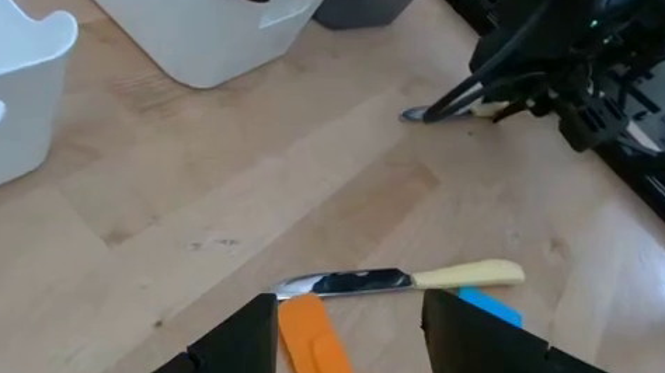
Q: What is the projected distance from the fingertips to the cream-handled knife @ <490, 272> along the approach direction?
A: Something like 21.0 cm.
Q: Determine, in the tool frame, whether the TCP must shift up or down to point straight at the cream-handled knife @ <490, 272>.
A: The gripper should go down.
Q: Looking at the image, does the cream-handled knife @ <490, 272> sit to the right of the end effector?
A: yes
